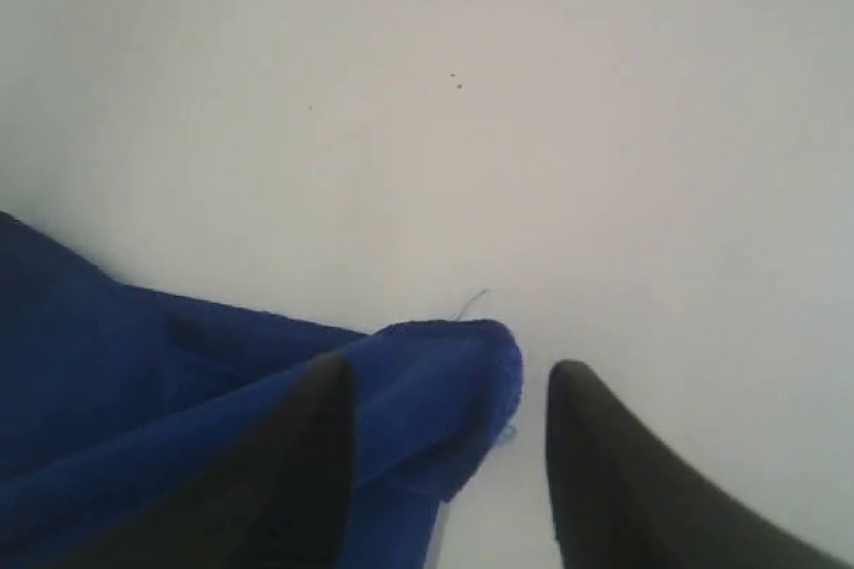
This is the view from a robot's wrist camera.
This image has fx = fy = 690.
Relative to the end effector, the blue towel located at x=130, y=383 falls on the left.
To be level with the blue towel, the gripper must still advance 4.5 inches.
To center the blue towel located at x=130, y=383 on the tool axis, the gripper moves 4.4 inches to the left and 2.7 inches down.
